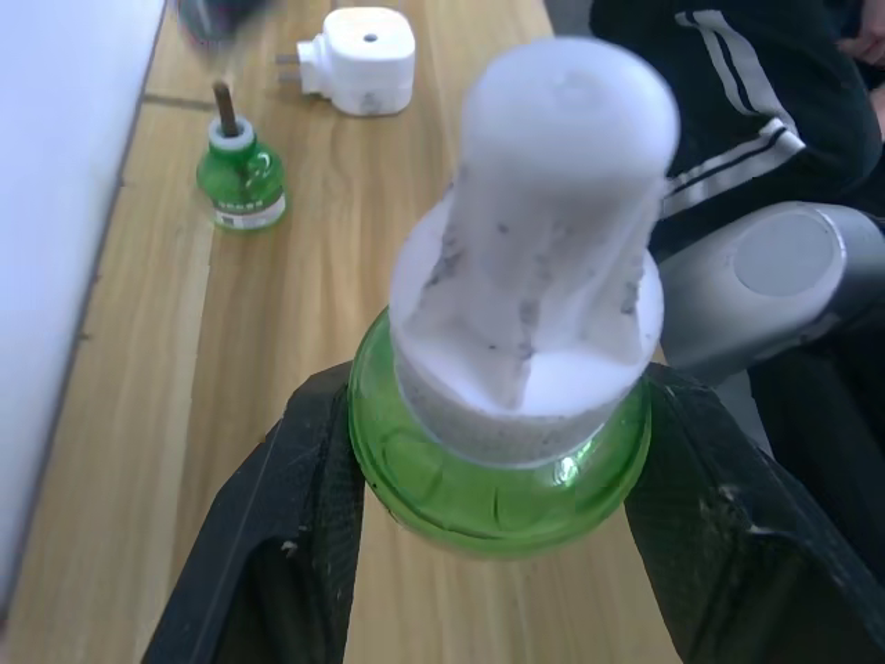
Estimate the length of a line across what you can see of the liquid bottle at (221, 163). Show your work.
Physical size ~ 3.6 cm
Edge pixels: (197, 175), (265, 144)
Size in the image = sqrt((265 - 197)**2 + (175 - 144)**2) = 75 px
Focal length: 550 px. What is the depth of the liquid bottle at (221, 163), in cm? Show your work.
Distance = focal length * physical size / size in the image = 550 * 3.6 / 75 = 26.4 cm
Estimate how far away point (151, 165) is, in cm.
30.2
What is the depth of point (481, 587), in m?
0.216
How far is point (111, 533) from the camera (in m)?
0.210
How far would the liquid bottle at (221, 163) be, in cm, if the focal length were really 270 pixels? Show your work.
Distance = focal length * physical size / size in the image = 270 * 3.6 / 75 = 13.0 cm
